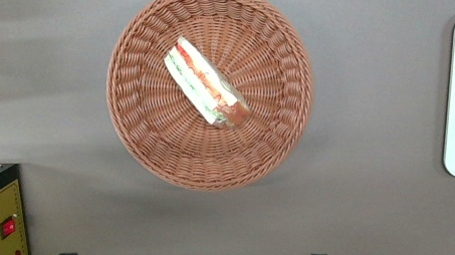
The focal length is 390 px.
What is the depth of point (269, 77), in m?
0.59
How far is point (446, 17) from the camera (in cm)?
58.8
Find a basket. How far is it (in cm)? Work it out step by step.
Pixel: (236, 29)
Endpoints: (137, 15), (282, 161)
Apparent size = sqrt((282 - 137)^2 + (161 - 15)^2) = 206 px
Physical size: about 29.1 cm
Depth = focal length * physical size / apparent size = 390 * 29.1 / 206 = 55.1 cm
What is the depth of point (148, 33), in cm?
55.7
